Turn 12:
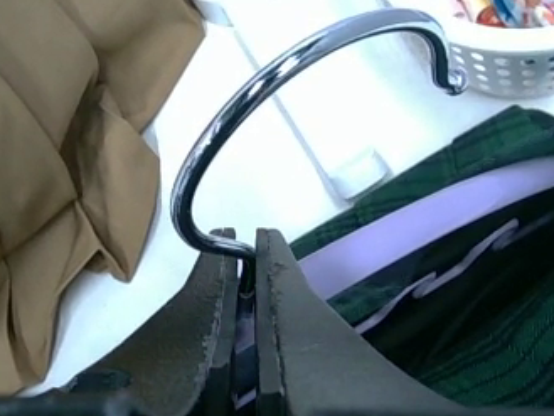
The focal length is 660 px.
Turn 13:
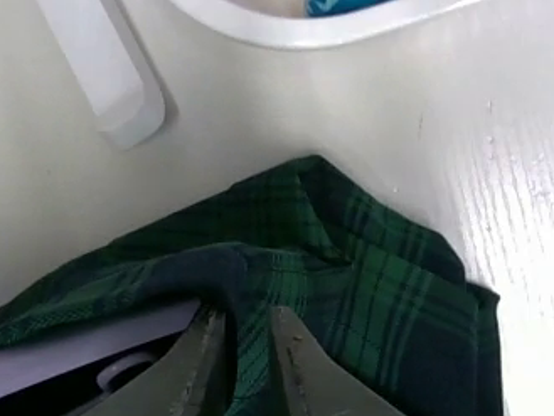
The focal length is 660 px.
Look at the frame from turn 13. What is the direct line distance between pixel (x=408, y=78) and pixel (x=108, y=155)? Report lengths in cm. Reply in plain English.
From pixel (x=408, y=78) to pixel (x=108, y=155) it is 14.4 centimetres.
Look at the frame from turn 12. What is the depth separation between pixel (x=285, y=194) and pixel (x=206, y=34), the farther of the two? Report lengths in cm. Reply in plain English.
The distance from the camera to pixel (x=206, y=34) exceeds that to pixel (x=285, y=194) by 6.1 centimetres.
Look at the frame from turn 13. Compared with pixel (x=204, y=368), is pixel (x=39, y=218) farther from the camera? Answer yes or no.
Yes.
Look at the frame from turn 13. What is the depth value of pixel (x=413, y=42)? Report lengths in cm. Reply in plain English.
From the look of it, pixel (x=413, y=42) is 29.6 centimetres from the camera.
